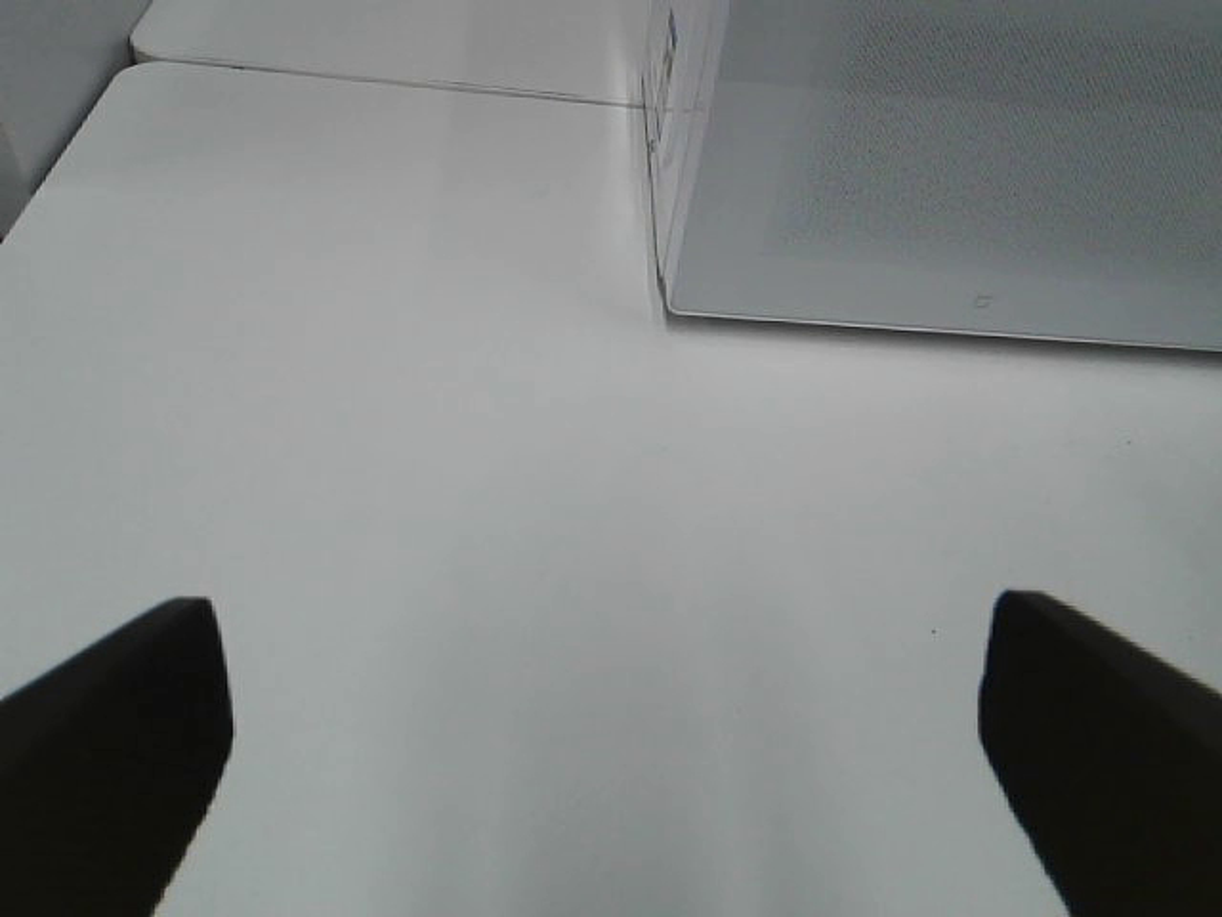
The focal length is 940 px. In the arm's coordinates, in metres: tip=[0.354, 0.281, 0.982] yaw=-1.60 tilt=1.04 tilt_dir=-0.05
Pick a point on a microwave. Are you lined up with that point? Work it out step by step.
Microwave: at (936, 172)
Where the gripper would land if lowered vertically: below the image
Error right in the image ≈ 0.173 m
Error up in the image ≈ 0.335 m
Image right, in the arm's axes = (cos(yaw), sin(yaw)) = (cos(-1.60), sin(-1.60)) = (-0.029, -1.000)
Image up, in the arm's axes = (-sin(yaw), cos(yaw)) = (1.000, -0.029)
Move = error right × image right + error up × image up = 0.173 × (-0.029, -1.000) + 0.335 × (1.000, -0.029) = (0.330, -0.183) m
Target = tip + move = (0.354, 0.281) + (0.330, -0.183) = (0.684, 0.098) m
Distance to move = √(0.330² + (-0.183)²) = 0.377 m
Lined up (within 0.02 m)? 0.377 ≥ 0.02, so no
